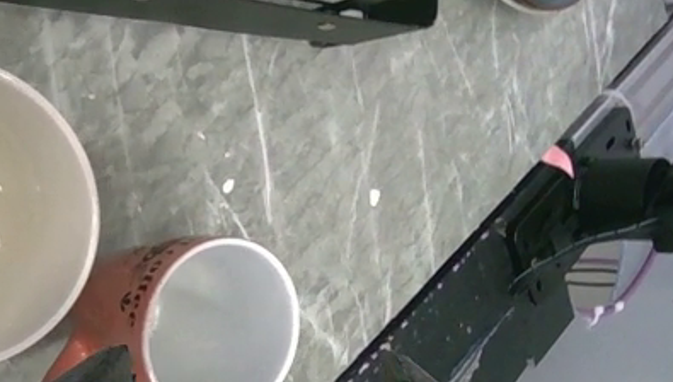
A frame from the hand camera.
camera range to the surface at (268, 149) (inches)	15
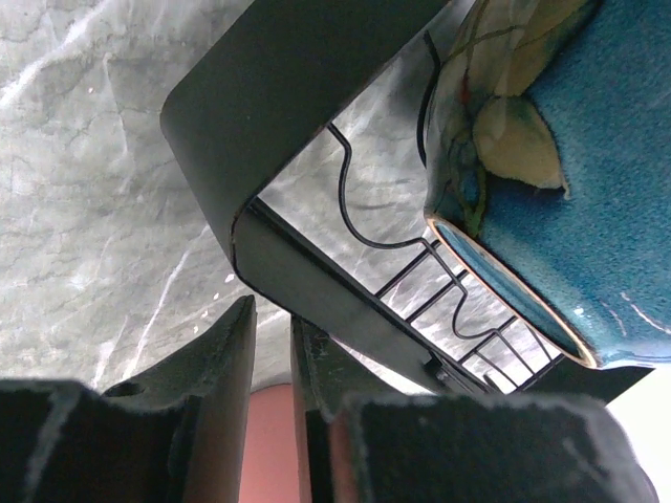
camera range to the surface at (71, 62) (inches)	4
